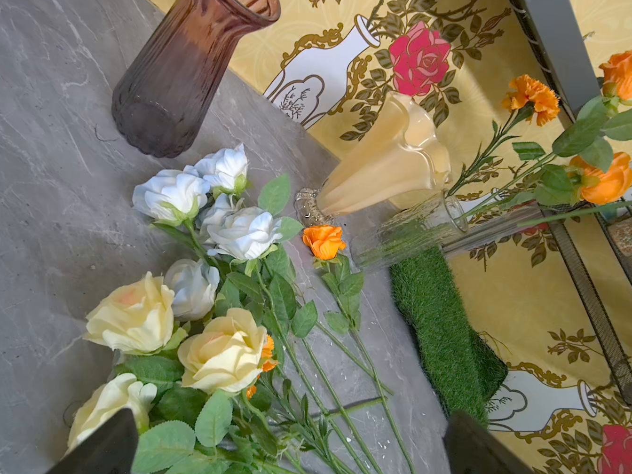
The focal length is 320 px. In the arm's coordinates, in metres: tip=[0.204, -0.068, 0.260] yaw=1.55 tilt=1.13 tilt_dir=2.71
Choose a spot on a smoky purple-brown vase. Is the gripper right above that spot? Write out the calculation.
Smoky purple-brown vase: pixel (222, 7)
Going straight down, the gripper lands at: (90, 433)
Error right in the picture ≈ -0.019 m (measured parallel to the ground, though from here the point appears right of the landing spot)
Error up in the picture ≈ 0.297 m
Picture right, in the arm's axes = (cos(yaw), sin(yaw)) = (cos(1.55), sin(1.55)) = (0.021, 1.000)
Picture up, in the arm's axes = (-sin(yaw), cos(yaw)) = (-1.000, 0.021)
Move = error right · picture right + error up · picture up = -0.019 · (0.021, 1.000) + 0.297 · (-1.000, 0.021) = (-0.297, -0.013) m
New position = tip + move = (0.204, -0.068) + (-0.297, -0.013) = (-0.093, -0.081) m
Length of the move = √((-0.297)² + (-0.013)²) = 0.297 m
Lined up (within 0.02 m)? 0.297 ≥ 0.02, so no
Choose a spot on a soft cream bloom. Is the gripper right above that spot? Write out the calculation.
Soft cream bloom: pixel (131, 320)
Going straight down, the gripper lands at: (90, 433)
Error right in the picture ≈ -0.007 m (measured parallel to the ground, though from here the point appears right of the landing spot)
Error up in the picture ≈ 0.071 m
Picture right, in the arm's axes = (cos(yaw), sin(yaw)) = (cos(1.55), sin(1.55)) = (0.021, 1.000)
Picture up, in the arm's axes = (-sin(yaw), cos(yaw)) = (-1.000, 0.021)
Move = error right · picture right + error up · picture up = -0.007 · (0.021, 1.000) + 0.071 · (-1.000, 0.021) = (-0.071, -0.006) m
New position = tip + move = (0.204, -0.068) + (-0.071, -0.006) = (0.133, -0.074) m
Length of the move = √((-0.071)² + (-0.006)²) = 0.071 m
Lined up (within 0.02 m)? 0.071 ≥ 0.02, so no
